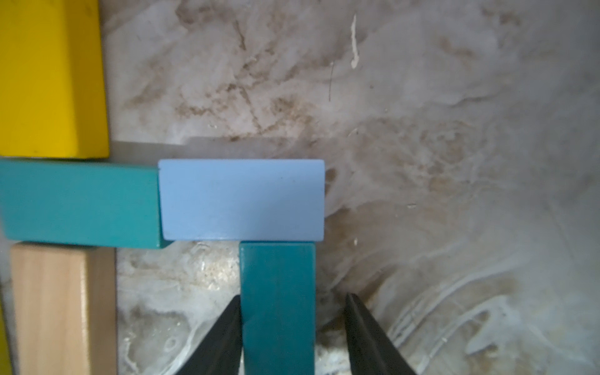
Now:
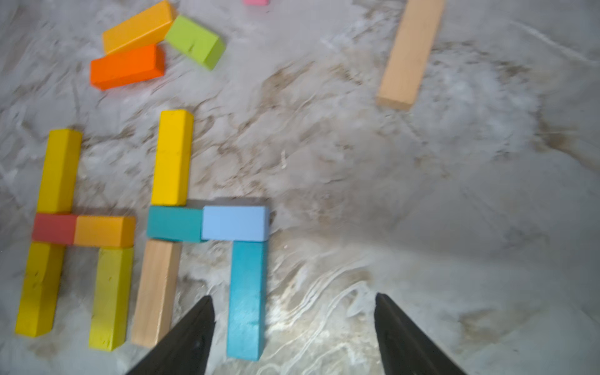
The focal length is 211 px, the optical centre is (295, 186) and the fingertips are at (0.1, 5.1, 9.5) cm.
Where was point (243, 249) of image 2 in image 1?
[267, 257]
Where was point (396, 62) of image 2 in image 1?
out of view
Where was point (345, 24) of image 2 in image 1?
out of view
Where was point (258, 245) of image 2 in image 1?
[304, 248]
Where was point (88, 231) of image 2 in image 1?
out of view
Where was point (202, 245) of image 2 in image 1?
[167, 248]
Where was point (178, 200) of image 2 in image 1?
[83, 146]
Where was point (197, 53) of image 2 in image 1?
out of view
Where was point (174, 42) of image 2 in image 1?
out of view
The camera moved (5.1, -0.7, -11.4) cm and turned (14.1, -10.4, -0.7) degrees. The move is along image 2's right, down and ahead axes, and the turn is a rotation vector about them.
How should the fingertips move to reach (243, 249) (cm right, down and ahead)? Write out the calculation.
Match in image 1: (267, 257)
Lens distortion: small
Corrected for the turn = (267, 257) rotated by (-14.1, 10.4, 0.7) degrees = (303, 320)
Shift in y = 320 - 249 = 71 px
Pixels from centre = 320 - 186 = 134 px
Depth = (focal length * move down - pixels from centre * move ahead) / shift = (211 * (-0.7) - 134 * (-11.4)) / 71 = (-147.7 - (-1527.6)) / 71 = 1379.9 / 71 = 19.4 cm
Right of the camera: about -4.8 cm
Down from the camera: about 5.4 cm
Offset = (right, down, depth) - fingertips = (-4.8, 5.4, 19.4) - (0.1, 5.1, 9.5) = (-4.9, 0.3, 9.9) cm
Would closing now pinch that exact spot? no
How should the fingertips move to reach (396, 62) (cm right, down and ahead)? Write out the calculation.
Match in image 1: out of view, so can't triangulate
Estimated depth: about 17.8 cm
Right of the camera: about 8.6 cm
Down from the camera: about -9.8 cm
Offset = (right, down, depth) - fingertips = (8.6, -9.8, 17.8) - (0.1, 5.1, 9.5) = (8.5, -14.9, 8.3) cm
Would closing now pinch that exact spot? no
